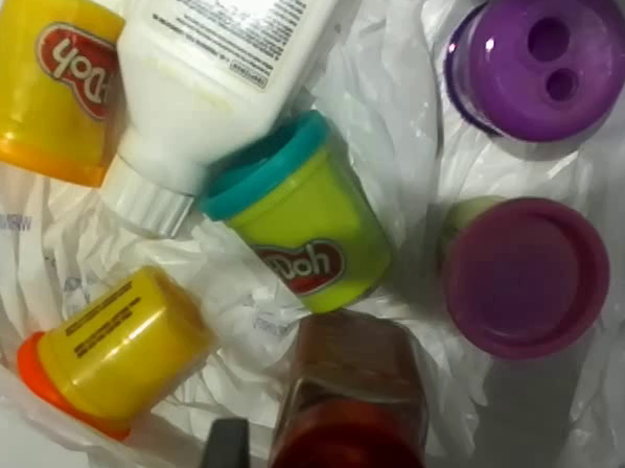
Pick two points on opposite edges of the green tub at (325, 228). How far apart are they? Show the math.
Actual size: about 6.3 cm
Opposite edges: (251, 144), (352, 303)
Size in pixels = sqrt((352 - 251)^2 + (303 - 144)^2) = 188 px
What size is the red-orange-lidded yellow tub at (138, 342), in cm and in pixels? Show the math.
Actual size: about 6.0 cm
Opposite edges: (56, 407), (180, 287)
Size in pixels = sqrt((180 - 56)^2 + (407 - 287)^2) = 173 px
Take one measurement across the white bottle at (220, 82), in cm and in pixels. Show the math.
Actual size: about 5.6 cm
Opposite edges: (121, 33), (283, 113)
Size in pixels = sqrt((283 - 121)^2 + (113 - 33)^2) = 181 px
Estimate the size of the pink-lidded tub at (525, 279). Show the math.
Actual size: about 5.3 cm
Opposite edges: (443, 278), (609, 278)
Size in pixels = 609 - 443 = 166 px
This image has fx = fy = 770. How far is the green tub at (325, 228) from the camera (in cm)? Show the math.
Depth = focal length * actual size / size in pixels = 770 * 6.3 / 188 = 25.8 cm
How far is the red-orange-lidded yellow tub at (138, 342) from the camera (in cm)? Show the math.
Depth = focal length * actual size / size in pixels = 770 * 6.0 / 173 = 26.7 cm
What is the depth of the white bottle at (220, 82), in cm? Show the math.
Depth = focal length * actual size / size in pixels = 770 * 5.6 / 181 = 23.8 cm
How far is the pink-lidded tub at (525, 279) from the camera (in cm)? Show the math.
Depth = focal length * actual size / size in pixels = 770 * 5.3 / 166 = 24.6 cm
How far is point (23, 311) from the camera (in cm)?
28.5
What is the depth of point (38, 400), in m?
0.263
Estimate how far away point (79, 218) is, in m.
0.279
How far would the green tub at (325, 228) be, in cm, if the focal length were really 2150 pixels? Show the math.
Depth = focal length * actual size / size in pixels = 2150 * 6.3 / 188 = 72.0 cm
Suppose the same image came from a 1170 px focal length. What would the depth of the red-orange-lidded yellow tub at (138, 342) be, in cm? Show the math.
Depth = focal length * actual size / size in pixels = 1170 * 6.0 / 173 = 40.6 cm
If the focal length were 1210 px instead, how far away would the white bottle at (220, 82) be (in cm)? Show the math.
Depth = focal length * actual size / size in pixels = 1210 * 5.6 / 181 = 37.4 cm
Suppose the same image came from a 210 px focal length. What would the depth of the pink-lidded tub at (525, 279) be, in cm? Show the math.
Depth = focal length * actual size / size in pixels = 210 * 5.3 / 166 = 6.7 cm
